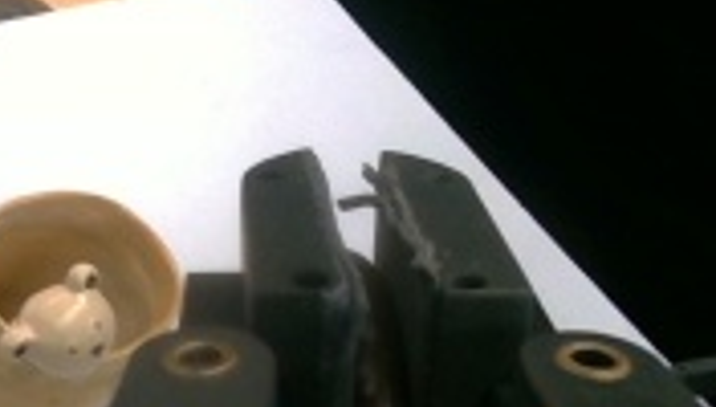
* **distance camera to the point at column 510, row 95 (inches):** 50.9
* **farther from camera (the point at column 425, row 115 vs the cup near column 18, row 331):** point at column 425, row 115
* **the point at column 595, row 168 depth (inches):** 50.0
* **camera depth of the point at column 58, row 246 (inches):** 12.3
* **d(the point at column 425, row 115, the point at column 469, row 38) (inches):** 26.5
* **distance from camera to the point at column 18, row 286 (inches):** 12.2
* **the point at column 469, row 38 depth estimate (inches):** 51.0
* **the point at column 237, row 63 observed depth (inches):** 22.0
